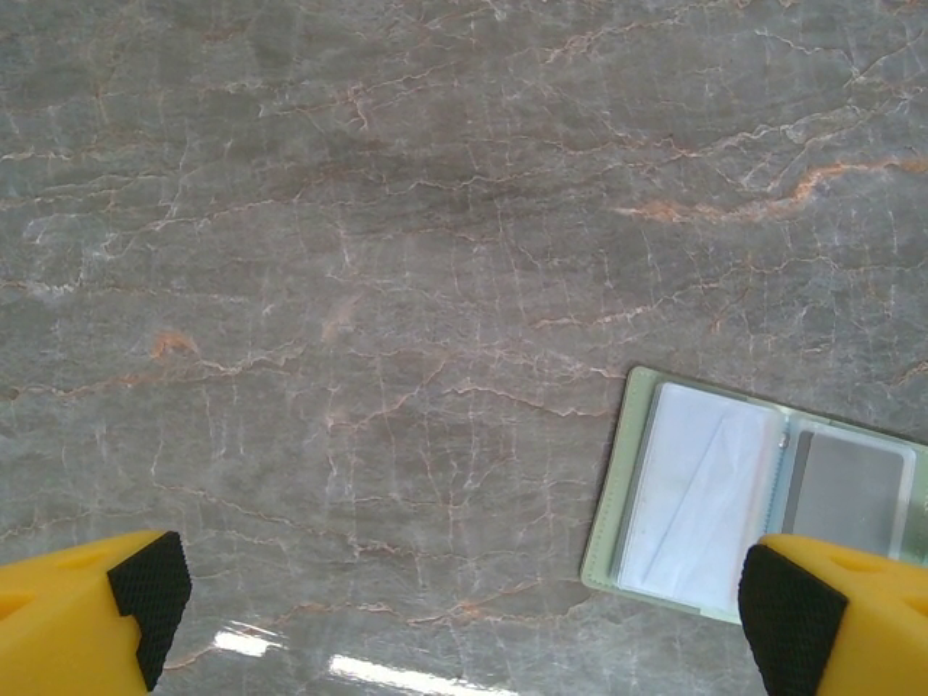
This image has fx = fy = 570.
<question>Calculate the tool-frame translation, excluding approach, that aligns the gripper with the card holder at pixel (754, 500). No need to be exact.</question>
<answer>right: 13 centimetres; down: 11 centimetres</answer>
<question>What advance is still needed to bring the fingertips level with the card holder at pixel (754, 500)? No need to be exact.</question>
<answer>14 centimetres</answer>
